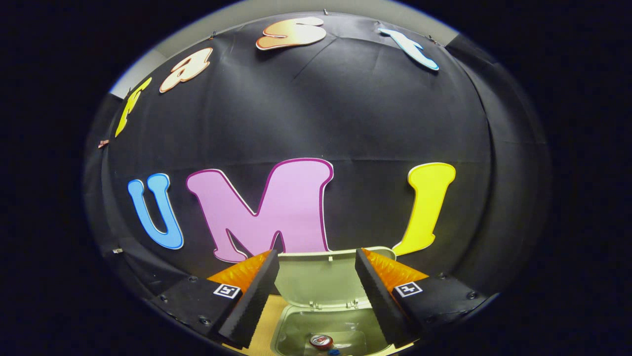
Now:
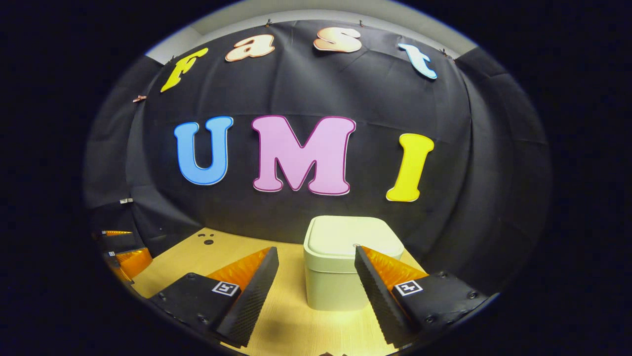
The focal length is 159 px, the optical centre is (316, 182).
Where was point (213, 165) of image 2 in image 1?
[169, 231]
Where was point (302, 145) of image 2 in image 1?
[255, 212]
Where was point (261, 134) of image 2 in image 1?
[200, 198]
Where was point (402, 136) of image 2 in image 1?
[412, 172]
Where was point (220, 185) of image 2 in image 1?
[185, 250]
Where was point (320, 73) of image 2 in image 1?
[266, 85]
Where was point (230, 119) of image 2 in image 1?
[166, 178]
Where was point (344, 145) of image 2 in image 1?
[318, 204]
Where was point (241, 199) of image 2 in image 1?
[210, 267]
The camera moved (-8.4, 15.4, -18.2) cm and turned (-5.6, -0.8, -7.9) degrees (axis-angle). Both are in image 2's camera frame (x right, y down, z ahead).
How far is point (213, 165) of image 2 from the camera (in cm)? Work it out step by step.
Match in image 1: (169, 231)
Lens distortion: too large to triangulate
Estimated depth: about 51.4 cm
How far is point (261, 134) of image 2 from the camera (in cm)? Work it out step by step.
Match in image 1: (200, 198)
Lens distortion: too large to triangulate
Estimated depth: about 48.4 cm
